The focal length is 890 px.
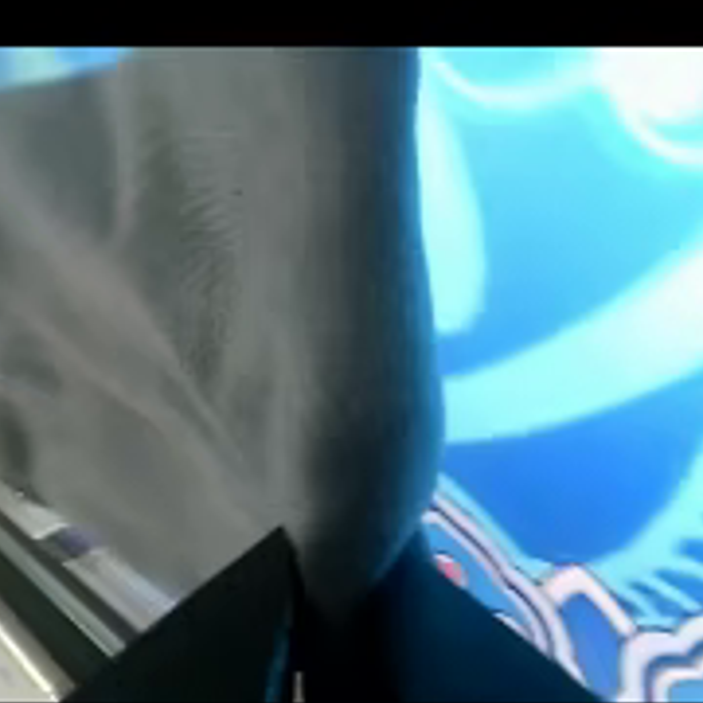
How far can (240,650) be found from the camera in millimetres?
107

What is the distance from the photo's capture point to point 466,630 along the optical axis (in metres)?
0.115

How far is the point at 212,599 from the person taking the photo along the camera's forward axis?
0.122 metres

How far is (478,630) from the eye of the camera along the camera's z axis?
11.5cm

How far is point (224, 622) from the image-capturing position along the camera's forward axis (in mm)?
115

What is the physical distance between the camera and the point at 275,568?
13.7 cm
